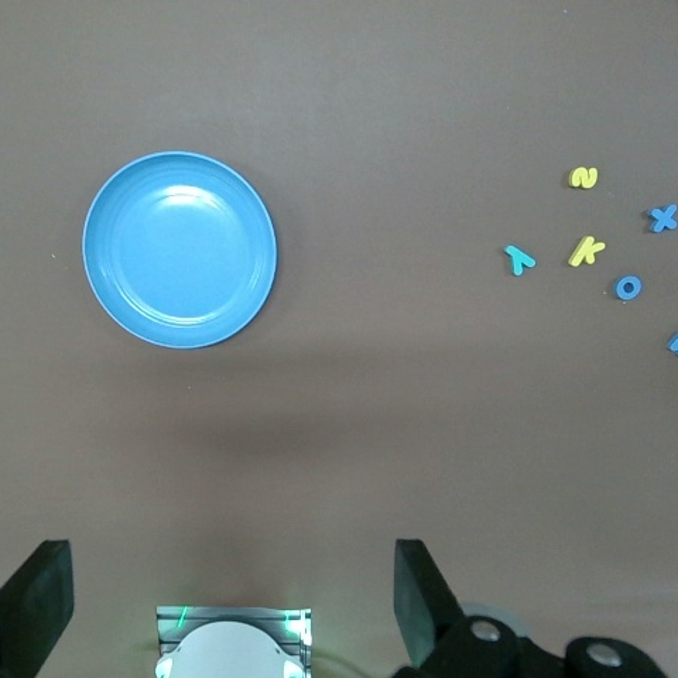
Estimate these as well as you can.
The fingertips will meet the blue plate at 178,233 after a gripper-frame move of 3 inches left, 6 inches up and 16 inches forward.
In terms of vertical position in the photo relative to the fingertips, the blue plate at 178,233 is further up.
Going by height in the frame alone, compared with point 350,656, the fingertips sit higher.
